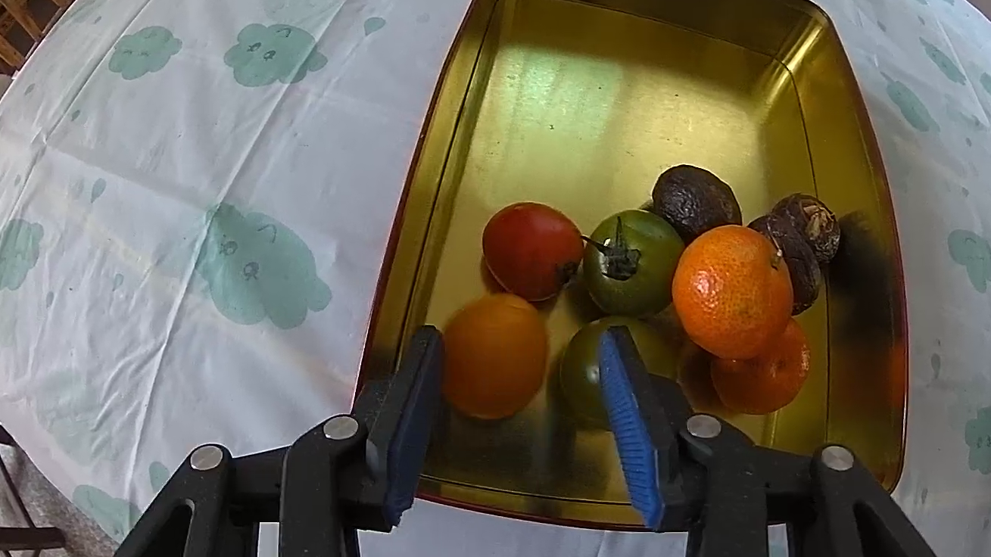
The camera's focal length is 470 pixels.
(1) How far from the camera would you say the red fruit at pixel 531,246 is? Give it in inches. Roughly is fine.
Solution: about 6in
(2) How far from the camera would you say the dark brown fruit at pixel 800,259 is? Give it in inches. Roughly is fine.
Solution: about 6in
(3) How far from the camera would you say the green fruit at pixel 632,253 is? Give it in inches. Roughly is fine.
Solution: about 6in
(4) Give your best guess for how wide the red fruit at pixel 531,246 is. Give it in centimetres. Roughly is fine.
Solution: about 3cm
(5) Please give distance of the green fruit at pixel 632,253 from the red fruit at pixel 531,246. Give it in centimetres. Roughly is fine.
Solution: about 3cm
